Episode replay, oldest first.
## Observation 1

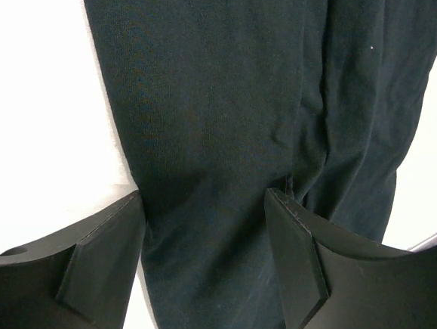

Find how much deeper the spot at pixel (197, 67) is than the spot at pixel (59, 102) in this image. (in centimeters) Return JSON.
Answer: {"result_cm": 2.0}
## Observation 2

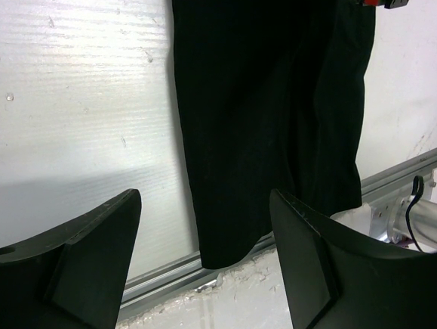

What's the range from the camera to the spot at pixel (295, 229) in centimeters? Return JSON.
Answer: {"result_cm": 10.5}
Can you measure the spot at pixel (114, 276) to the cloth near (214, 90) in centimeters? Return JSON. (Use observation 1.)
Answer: {"result_cm": 9.2}
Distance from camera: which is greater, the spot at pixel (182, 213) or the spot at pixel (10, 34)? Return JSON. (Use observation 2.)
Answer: {"result": "spot at pixel (182, 213)"}
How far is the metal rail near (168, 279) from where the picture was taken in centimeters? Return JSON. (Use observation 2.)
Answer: {"result_cm": 24.8}
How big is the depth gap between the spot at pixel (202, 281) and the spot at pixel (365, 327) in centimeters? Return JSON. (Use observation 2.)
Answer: {"result_cm": 20.6}
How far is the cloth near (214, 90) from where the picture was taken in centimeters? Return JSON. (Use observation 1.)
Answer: {"result_cm": 14.2}
